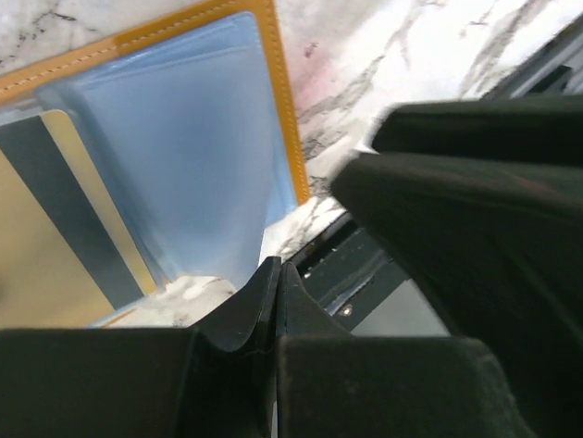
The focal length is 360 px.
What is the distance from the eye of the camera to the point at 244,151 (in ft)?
0.498

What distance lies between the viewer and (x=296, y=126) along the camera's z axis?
168mm

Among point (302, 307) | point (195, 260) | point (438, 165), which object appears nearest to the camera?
point (438, 165)

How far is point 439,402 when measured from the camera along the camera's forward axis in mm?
29

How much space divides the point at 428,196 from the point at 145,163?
0.099 m

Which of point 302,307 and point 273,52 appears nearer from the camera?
point 302,307

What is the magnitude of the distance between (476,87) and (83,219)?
253 mm

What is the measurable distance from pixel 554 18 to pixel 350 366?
0.341m

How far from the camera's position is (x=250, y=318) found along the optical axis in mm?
85

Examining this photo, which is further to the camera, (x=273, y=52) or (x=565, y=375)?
(x=273, y=52)

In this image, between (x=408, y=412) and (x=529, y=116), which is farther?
(x=529, y=116)

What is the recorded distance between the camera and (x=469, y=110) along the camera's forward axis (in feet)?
0.260

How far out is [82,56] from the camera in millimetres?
107

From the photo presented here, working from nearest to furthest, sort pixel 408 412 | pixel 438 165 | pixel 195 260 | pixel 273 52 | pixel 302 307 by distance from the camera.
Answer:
pixel 408 412
pixel 438 165
pixel 302 307
pixel 273 52
pixel 195 260

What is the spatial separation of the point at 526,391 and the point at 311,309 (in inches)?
1.96

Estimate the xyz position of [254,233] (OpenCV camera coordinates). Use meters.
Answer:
(-0.018, 0.007, 0.181)

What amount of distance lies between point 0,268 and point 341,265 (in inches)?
8.05

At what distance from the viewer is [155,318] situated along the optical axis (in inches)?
7.23

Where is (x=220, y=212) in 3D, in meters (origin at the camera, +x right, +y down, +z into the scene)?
(-0.031, -0.003, 0.161)

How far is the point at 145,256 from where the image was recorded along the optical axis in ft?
0.484

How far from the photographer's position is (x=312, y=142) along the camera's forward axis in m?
0.185

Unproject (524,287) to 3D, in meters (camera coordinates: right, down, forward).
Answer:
(0.042, 0.012, 0.064)
